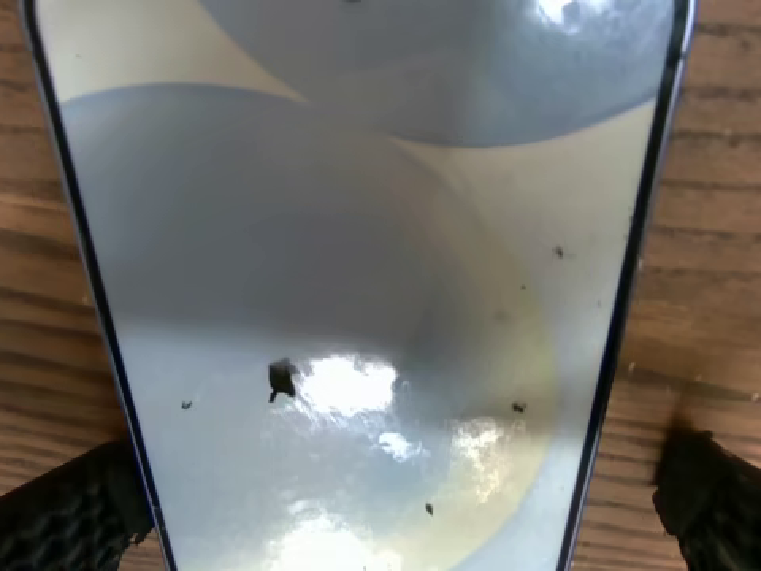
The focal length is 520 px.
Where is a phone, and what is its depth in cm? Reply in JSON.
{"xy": [360, 167], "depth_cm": 6.6}
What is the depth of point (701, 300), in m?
0.081
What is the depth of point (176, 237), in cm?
6.9
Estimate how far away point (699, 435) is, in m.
0.091
